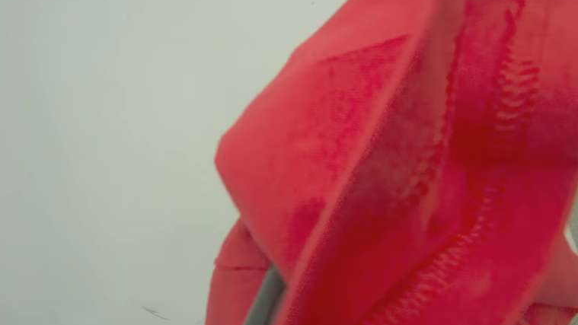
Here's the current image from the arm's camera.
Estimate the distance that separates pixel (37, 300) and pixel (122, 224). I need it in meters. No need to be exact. 0.27
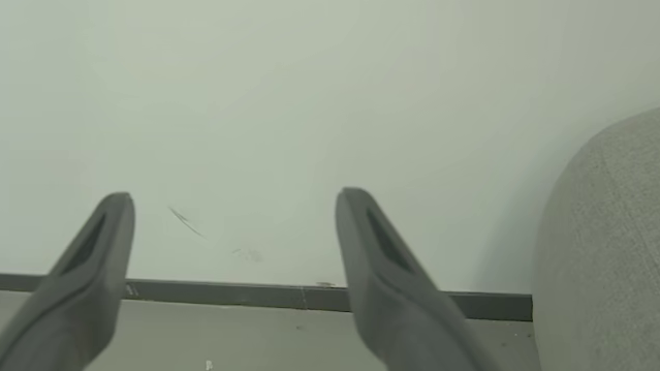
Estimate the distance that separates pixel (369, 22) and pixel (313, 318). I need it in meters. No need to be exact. 0.42
